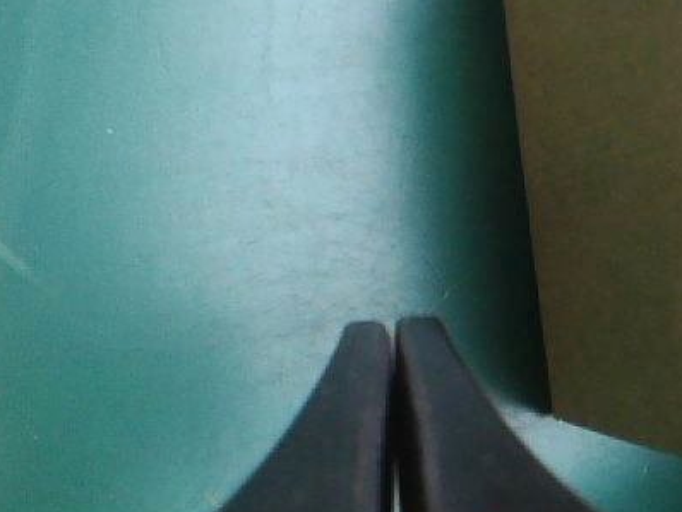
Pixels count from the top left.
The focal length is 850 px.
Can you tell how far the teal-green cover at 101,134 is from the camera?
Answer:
Estimated at 24.1 cm.
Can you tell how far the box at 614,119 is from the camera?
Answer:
Estimated at 21.3 cm.
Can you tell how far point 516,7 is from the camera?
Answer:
Estimated at 26.3 cm.
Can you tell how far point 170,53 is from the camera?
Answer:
Estimated at 24.6 cm.
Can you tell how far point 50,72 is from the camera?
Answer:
Estimated at 23.8 cm.
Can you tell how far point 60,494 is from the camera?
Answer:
Estimated at 24.0 cm.
